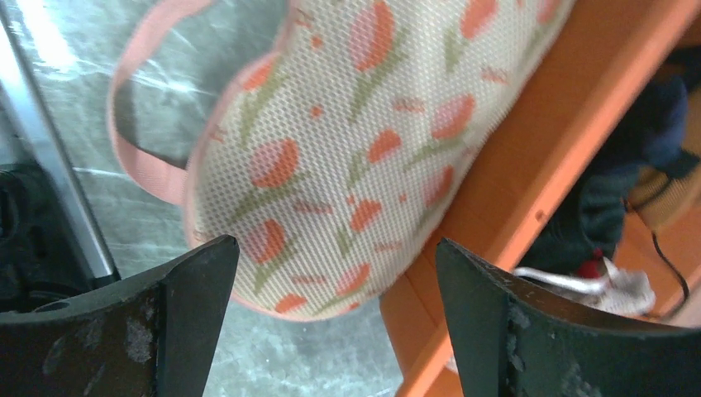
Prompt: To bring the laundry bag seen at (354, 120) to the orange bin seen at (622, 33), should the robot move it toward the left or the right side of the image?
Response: right

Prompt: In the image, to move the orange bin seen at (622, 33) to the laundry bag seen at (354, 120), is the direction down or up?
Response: down

